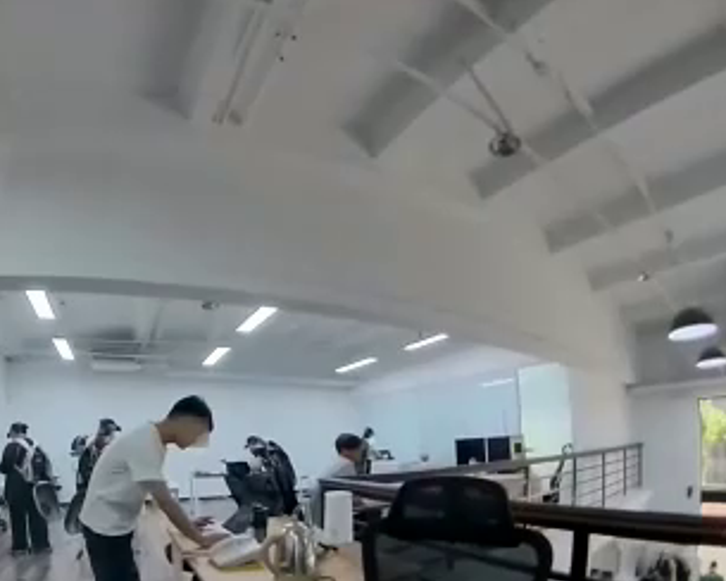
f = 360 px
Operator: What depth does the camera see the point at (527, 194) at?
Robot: About 4.22 m from the camera.
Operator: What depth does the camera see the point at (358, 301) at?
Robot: About 2.63 m from the camera.
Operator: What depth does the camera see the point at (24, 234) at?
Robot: About 1.45 m from the camera.
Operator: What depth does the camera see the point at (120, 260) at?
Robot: About 1.70 m from the camera.
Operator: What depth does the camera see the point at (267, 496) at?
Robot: About 2.25 m from the camera.
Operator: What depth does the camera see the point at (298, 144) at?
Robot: About 2.85 m from the camera.
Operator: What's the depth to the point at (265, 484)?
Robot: 2.30 m, roughly.
